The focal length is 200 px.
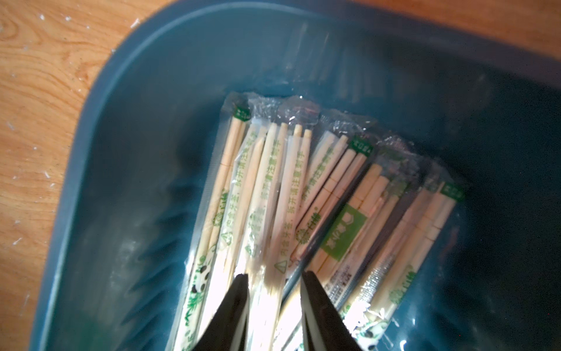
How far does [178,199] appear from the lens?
0.333 ft

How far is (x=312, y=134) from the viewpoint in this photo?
0.10m

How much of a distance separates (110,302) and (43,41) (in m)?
0.16

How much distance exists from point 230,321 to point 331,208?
67 millimetres

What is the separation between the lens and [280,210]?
0.10 metres

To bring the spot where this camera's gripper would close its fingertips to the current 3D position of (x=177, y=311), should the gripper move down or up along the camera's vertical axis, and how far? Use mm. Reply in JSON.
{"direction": "down", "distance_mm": 26}

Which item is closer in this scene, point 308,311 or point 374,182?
point 308,311

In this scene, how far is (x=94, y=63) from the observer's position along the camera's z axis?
12.7 cm

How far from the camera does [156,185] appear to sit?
86 millimetres

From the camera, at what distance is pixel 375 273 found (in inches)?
4.05

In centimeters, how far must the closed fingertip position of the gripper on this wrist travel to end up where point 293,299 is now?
2.3

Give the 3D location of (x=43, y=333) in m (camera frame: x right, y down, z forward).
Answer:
(-0.074, 0.048, 0.063)

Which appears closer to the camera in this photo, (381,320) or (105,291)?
(105,291)

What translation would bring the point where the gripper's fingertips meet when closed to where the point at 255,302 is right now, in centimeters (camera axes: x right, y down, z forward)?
(-1.1, 1.6, 1.2)

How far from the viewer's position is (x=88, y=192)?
0.06 metres

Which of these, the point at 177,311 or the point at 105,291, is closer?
the point at 105,291

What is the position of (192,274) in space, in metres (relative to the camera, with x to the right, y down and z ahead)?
(-0.045, 0.053, 0.107)

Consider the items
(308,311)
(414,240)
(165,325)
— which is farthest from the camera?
(165,325)

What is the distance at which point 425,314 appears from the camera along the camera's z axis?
102mm

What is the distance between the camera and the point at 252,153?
0.337 feet

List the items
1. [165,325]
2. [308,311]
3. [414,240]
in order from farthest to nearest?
[165,325] → [414,240] → [308,311]

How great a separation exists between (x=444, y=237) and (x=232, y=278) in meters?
0.11

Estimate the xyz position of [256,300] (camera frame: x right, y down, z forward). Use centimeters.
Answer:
(-1.0, 6.6, 10.7)

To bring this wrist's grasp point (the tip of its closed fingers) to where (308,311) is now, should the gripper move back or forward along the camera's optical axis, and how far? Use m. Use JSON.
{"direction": "back", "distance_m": 0.018}

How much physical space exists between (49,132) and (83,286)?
0.12m

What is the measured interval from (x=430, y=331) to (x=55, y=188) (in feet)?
0.79

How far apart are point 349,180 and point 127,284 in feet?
0.38
